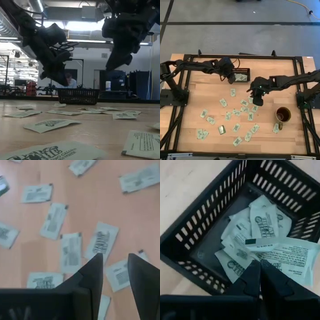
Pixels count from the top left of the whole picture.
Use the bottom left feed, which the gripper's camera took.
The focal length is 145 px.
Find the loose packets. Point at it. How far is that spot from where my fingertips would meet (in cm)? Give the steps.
Where the fingertips would meet: at (115, 264), depth: about 10.9 cm
Loose packets: at (102, 242), depth: about 21.6 cm
Forward = object depth - fingertip depth = 21.6 - 10.9 = 10.7 cm
Right of the fingertips: about -0.8 cm
Down from the fingertips: about -1.5 cm
Straight-line distance = sqrt(forward^2 + right^2 + down^2) = sqrt(10.7^2 + (-0.8)^2 + (-1.5)^2) = 10.8 cm
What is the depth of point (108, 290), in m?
0.199
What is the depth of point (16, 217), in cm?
26.1
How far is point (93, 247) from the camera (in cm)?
21.7
